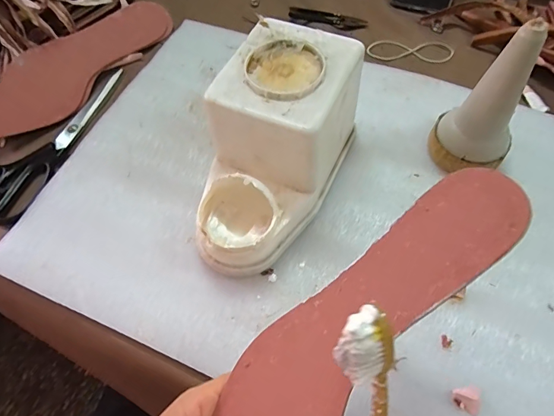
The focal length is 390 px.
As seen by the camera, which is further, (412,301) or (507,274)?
(507,274)

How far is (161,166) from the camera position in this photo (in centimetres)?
40.7

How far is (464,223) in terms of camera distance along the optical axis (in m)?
0.204

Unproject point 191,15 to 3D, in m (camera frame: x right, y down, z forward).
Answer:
(-0.116, -0.260, 0.534)

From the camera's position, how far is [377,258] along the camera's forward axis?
8.83 inches

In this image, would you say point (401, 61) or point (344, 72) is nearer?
point (344, 72)

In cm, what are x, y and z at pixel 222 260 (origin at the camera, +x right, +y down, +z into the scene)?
(-4.4, 4.3, 32.3)

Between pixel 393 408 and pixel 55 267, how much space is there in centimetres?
30.9

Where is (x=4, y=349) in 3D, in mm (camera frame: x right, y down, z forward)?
(-676, 351, 979)

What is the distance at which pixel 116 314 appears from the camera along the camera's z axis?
13.25 inches

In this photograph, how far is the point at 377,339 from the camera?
0.427ft

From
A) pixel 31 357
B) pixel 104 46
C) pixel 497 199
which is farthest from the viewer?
pixel 31 357

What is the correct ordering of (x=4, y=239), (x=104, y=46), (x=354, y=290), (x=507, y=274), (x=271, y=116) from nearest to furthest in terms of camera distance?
1. (x=354, y=290)
2. (x=271, y=116)
3. (x=507, y=274)
4. (x=4, y=239)
5. (x=104, y=46)

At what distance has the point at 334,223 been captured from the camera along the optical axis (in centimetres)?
37.1

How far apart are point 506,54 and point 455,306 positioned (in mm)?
201

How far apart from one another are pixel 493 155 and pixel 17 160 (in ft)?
1.571

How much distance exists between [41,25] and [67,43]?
0.030 m

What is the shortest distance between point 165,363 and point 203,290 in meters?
0.070

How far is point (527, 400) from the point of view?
0.960 ft

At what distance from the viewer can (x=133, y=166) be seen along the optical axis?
40.7 cm

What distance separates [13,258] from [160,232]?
0.135 m

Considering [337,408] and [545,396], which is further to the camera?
[545,396]

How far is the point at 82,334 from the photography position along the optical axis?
341mm
